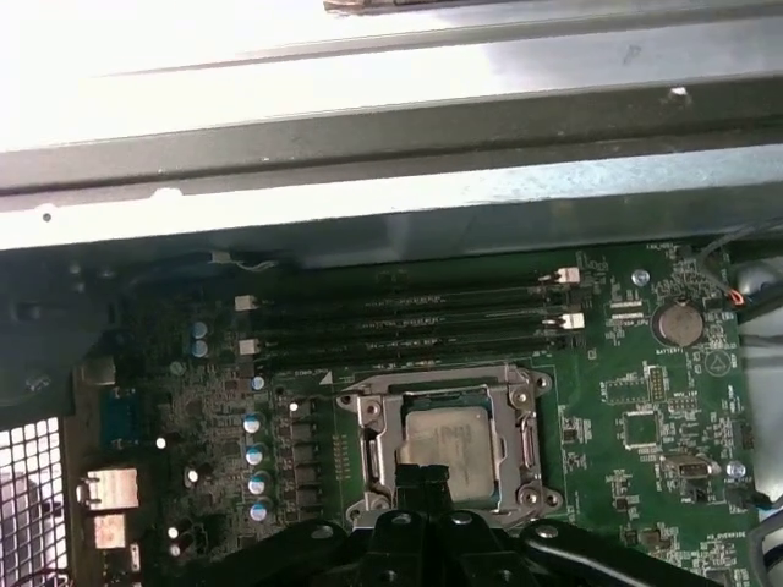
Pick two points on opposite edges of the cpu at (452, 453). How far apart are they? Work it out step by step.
True span ≈ 4.4 cm
Opposite edges: (398, 456), (492, 452)
Span in the image = √((492 - 398)² + (456 - 452)²) = 94 px
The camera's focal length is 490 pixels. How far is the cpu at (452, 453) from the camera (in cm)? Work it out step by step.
Distance from the camera = focal length · true span / span in the image = 490 · 4.4 / 94 = 22.9 cm
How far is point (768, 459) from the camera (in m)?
0.239
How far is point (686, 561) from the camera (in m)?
0.227
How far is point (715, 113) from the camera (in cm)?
8.5
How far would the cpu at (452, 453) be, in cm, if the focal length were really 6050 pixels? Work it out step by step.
Distance from the camera = focal length · true span / span in the image = 6050 · 4.4 / 94 = 283.2 cm
